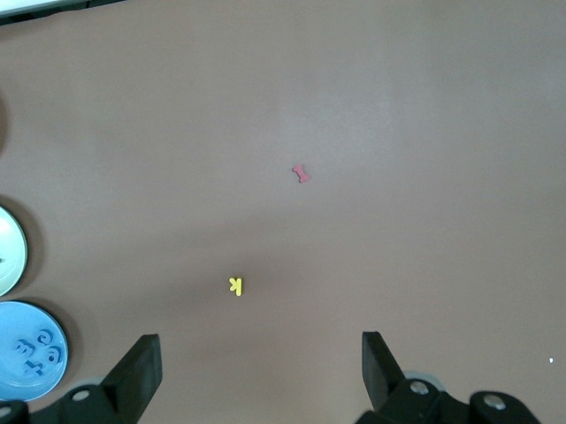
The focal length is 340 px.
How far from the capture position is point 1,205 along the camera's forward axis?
63.5cm

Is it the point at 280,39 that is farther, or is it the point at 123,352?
the point at 123,352

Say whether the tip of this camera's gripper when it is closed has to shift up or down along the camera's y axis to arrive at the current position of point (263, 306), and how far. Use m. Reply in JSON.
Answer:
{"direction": "down", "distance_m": 0.118}

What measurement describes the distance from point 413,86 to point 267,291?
1.510 ft

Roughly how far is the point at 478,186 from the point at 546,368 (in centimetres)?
38.9

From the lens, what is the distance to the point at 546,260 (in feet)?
2.097

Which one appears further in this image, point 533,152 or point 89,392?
point 533,152

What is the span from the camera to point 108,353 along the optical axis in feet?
2.195

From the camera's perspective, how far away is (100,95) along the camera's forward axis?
61.2 cm

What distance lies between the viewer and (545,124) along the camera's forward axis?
60.9 centimetres

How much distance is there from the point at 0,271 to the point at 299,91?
25.89 inches

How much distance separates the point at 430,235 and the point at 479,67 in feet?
1.018

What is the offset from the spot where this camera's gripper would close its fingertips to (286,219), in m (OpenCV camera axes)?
(0.014, -0.048, 0.471)

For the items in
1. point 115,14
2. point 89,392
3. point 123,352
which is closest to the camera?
point 89,392

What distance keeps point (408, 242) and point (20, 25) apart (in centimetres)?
79.6

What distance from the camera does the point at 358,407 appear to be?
0.677m

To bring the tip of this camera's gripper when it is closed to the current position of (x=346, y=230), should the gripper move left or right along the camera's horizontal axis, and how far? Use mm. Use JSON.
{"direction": "right", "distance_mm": 124}

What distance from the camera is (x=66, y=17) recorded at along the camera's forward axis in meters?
0.597

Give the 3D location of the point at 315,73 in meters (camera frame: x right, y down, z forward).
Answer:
(0.053, -0.247, 0.604)

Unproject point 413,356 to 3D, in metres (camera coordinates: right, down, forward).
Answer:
(0.250, 0.279, 0.663)

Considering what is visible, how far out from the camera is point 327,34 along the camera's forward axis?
1.955ft

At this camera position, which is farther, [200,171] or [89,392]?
[200,171]

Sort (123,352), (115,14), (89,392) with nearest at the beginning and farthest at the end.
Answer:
(89,392)
(115,14)
(123,352)

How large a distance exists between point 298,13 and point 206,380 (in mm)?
707

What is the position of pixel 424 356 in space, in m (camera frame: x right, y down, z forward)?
(0.271, 0.279, 0.663)

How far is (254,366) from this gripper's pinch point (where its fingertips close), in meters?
0.561

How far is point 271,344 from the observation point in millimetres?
663
